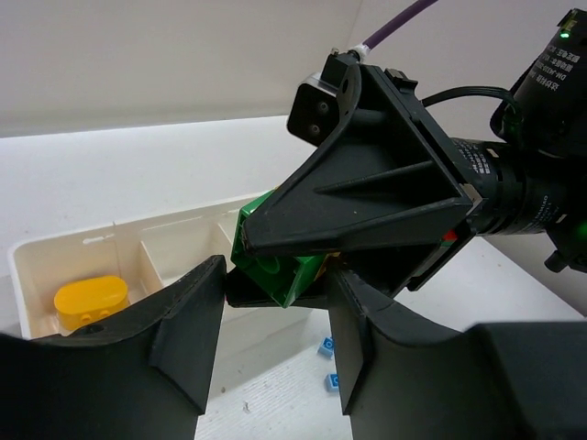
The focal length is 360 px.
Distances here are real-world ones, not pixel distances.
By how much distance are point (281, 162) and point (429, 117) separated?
52.5 centimetres

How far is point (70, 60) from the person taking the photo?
1.780 ft

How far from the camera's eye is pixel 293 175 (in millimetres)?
141

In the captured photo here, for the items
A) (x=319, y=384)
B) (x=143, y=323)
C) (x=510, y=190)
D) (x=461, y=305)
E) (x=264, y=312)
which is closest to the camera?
(x=143, y=323)

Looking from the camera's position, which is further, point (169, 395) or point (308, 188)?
point (308, 188)

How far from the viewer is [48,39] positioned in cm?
51.0

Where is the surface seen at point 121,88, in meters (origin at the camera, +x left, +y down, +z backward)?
(0.302, -0.237, -0.617)

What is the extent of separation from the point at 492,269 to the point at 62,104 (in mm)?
770

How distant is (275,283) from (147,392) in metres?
0.074

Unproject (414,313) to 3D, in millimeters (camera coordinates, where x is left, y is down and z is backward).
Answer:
(-29, 22, -87)

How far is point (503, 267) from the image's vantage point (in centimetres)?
63.4

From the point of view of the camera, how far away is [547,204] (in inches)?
7.98

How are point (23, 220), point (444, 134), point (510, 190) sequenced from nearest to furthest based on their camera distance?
point (444, 134), point (510, 190), point (23, 220)

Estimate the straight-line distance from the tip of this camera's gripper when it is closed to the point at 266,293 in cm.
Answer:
1.4

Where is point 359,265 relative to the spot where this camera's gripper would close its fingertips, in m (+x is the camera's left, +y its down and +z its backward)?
(-0.037, 0.003, -0.024)

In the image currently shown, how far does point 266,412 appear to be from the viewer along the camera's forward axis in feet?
1.114

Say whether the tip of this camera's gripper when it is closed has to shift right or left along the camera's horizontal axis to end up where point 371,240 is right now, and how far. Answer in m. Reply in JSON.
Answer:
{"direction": "right", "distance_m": 0.034}

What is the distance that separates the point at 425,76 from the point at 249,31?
14.39 inches

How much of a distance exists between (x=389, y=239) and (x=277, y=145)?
2.044 feet

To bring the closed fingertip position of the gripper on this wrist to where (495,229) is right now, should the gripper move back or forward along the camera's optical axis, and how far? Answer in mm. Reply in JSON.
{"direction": "forward", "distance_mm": 55}

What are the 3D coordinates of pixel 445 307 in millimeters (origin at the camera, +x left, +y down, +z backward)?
(-216, 119, -514)

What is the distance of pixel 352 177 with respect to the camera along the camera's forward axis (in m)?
0.147

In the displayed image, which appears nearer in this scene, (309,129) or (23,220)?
(309,129)

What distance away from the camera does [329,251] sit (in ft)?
0.432

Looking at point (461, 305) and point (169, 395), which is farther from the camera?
point (461, 305)

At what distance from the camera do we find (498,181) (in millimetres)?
187

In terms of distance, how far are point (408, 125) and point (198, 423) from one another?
304mm
